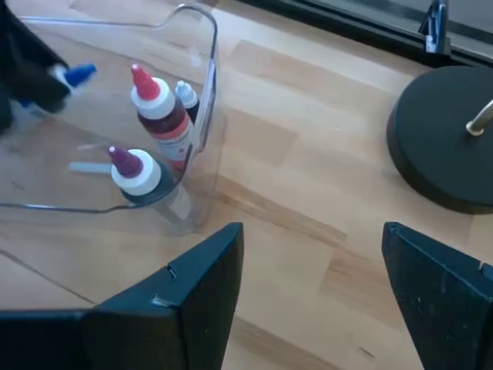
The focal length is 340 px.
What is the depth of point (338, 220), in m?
0.303
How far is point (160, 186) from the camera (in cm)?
22.4
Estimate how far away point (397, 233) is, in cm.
9.5
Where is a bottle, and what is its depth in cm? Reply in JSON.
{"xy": [163, 117], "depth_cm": 20.3}
